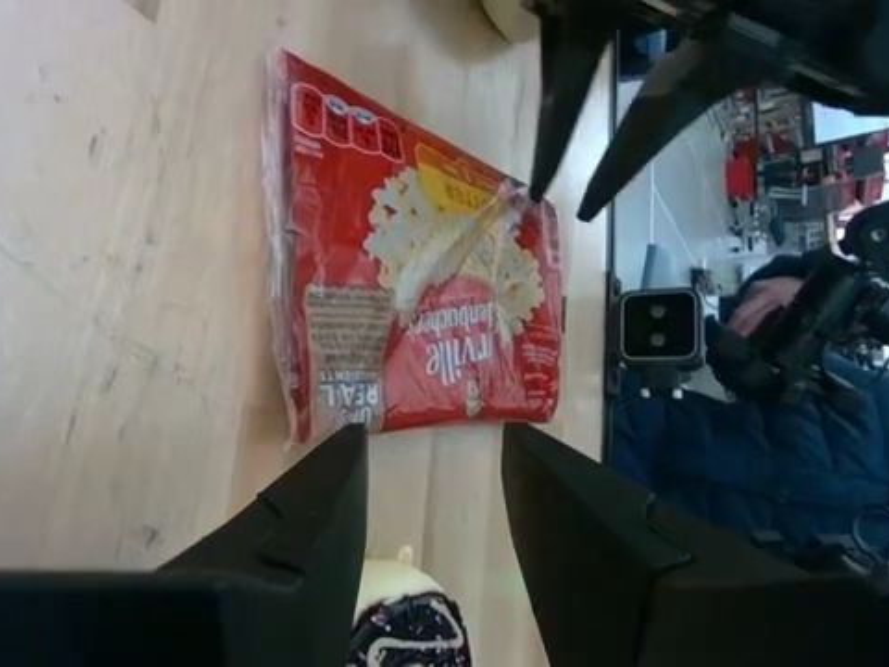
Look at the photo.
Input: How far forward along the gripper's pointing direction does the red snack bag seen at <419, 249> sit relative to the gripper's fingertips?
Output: 9.0 centimetres.
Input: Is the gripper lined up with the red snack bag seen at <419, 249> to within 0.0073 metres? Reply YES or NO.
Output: NO.
